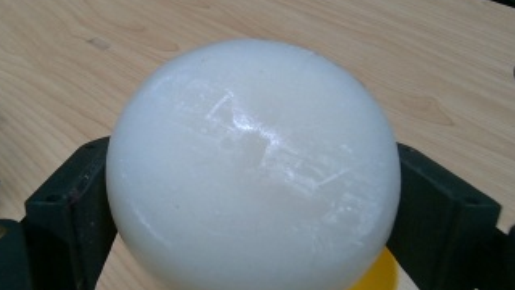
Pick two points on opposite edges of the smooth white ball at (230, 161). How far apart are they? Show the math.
Actual span ≈ 6.2 cm
Endpoints: (132, 96), (375, 258)
Apparent span = √((375 − 132)² + (258 − 96)²) = 292 px
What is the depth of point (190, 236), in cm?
6.6
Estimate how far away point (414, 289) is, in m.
0.189
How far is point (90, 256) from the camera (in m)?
0.074
